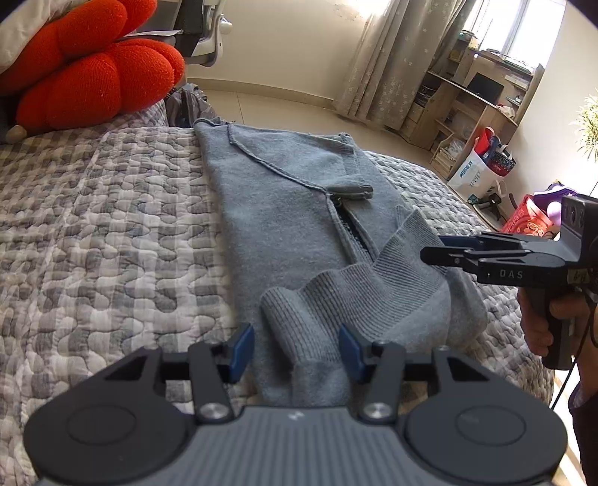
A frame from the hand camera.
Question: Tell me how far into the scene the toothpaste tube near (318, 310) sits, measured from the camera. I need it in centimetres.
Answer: Can't see any toothpaste tube

Question: The grey sweater near (284, 224) is how far from the camera? I need it in centimetres.
Answer: About 24.9cm

Question: Could you estimate how far point (196, 263) is from the camera? I need it in centimetres.
Answer: About 21.3cm

